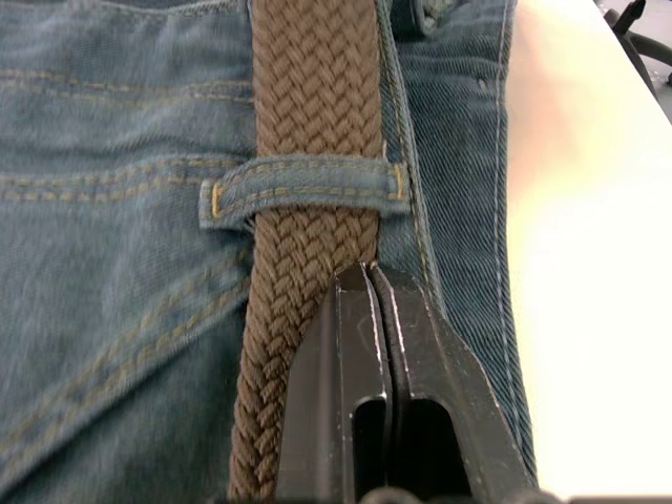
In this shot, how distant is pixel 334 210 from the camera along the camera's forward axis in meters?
0.09

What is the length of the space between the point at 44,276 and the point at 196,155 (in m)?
0.05

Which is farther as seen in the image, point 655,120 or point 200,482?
point 655,120

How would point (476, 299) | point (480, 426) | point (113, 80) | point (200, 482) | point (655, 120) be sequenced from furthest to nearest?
point (655, 120) > point (113, 80) > point (476, 299) > point (200, 482) > point (480, 426)

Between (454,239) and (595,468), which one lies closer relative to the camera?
(595,468)

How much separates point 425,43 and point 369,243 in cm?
8.6

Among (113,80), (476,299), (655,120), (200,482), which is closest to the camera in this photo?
(200,482)

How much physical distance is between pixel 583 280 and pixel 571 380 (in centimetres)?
2.8

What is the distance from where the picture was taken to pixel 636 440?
88mm

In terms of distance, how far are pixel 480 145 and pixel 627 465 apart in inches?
3.42

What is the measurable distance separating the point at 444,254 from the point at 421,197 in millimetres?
16

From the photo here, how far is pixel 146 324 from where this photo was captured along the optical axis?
8.9 centimetres

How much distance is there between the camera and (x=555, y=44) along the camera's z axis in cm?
16.5

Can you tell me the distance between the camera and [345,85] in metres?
0.10

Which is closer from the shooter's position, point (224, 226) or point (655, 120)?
point (224, 226)

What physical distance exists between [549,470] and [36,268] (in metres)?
0.12

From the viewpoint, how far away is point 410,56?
0.14m

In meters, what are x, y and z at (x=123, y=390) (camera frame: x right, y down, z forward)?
(-0.042, 0.028, 0.082)

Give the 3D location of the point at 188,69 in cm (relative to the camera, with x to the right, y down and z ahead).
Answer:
(-4.4, -5.4, 12.4)

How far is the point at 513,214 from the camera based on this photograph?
0.375 ft

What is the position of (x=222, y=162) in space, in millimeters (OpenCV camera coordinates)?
(-30, -23, 110)

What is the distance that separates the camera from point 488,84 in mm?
133

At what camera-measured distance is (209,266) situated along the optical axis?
0.10m
